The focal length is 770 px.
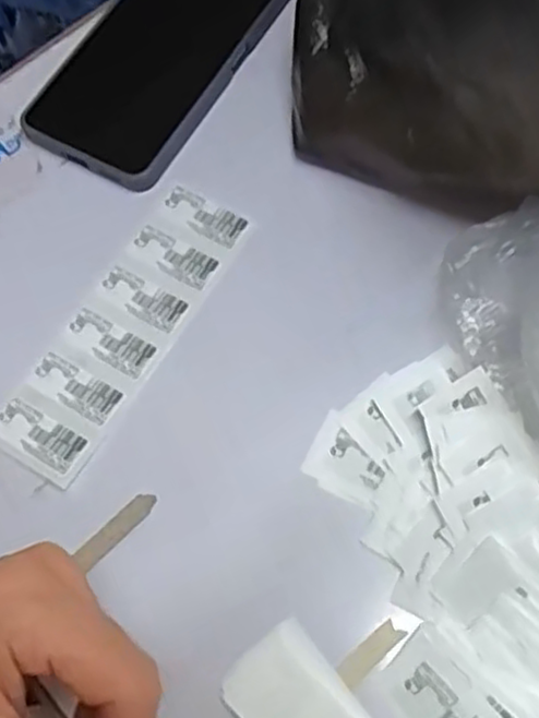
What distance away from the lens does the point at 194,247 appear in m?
0.369

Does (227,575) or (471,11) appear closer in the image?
(471,11)

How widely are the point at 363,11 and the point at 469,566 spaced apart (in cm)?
23.0

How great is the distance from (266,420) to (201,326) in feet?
0.178

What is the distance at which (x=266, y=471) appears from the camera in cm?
32.7

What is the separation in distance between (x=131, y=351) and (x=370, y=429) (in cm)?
11.3

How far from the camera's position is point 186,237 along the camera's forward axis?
371 millimetres

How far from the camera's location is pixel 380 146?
347 millimetres

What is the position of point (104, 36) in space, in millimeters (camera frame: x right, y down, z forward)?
(-89, -174, 422)

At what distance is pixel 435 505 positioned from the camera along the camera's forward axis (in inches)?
11.98

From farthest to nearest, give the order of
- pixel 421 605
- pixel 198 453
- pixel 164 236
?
1. pixel 164 236
2. pixel 198 453
3. pixel 421 605

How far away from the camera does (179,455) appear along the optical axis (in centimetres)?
33.4

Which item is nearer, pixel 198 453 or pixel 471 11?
pixel 471 11

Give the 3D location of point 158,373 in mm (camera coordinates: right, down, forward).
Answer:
(-49, 7, 346)

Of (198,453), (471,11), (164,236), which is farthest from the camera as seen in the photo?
(164,236)

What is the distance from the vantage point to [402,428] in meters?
0.320

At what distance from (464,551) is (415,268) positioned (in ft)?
0.416

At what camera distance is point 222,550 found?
1.042 feet

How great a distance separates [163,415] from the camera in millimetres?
340

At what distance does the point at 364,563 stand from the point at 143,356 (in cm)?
13.3

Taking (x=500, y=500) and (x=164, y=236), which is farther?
(x=164, y=236)

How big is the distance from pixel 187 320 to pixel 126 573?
0.376 feet

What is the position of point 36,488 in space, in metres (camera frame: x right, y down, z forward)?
(-0.099, 0.055, 0.330)
